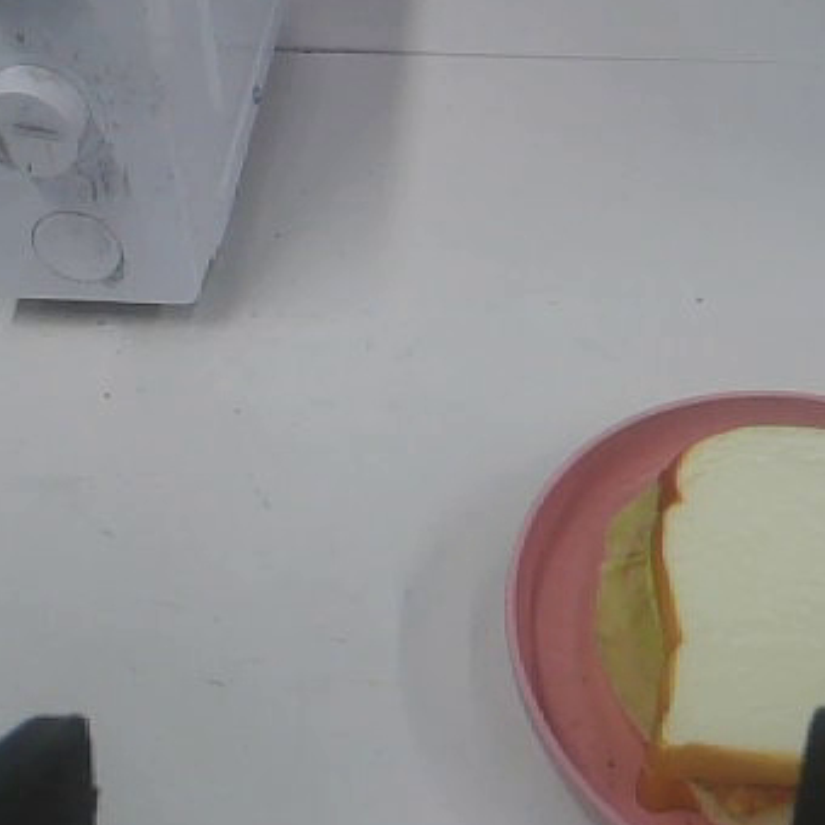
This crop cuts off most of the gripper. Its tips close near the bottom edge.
Is the pink plate seen at (556, 595) right of the gripper or left of it? Answer: right
Am I to the right of the sandwich seen at (821, 605), meaning I should slide left? Reply YES or NO. Answer: NO
Is the pink plate seen at (556, 595) still farther away than 40 cm along the line the tool tip is pointing? Reply YES or NO. Answer: NO
